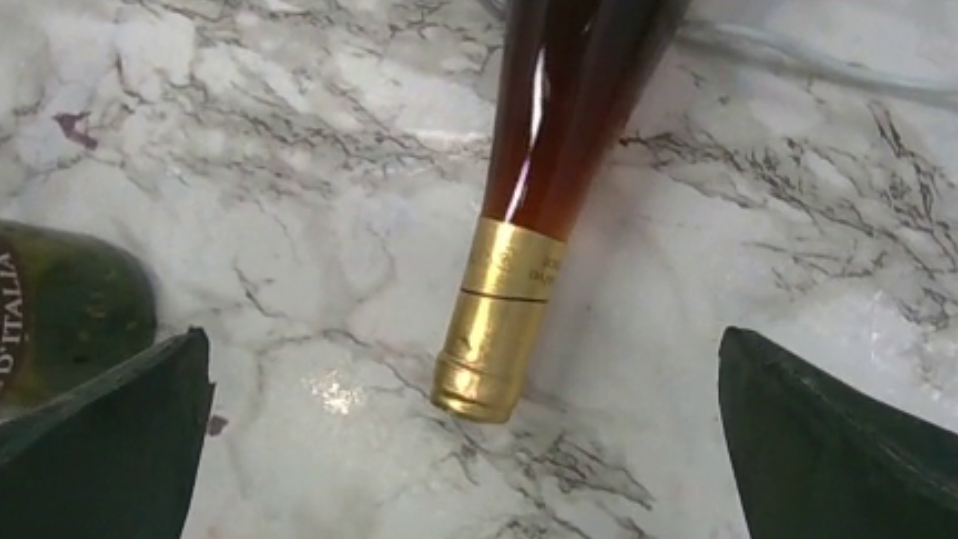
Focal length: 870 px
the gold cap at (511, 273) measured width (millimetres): 26
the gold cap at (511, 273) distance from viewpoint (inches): 11
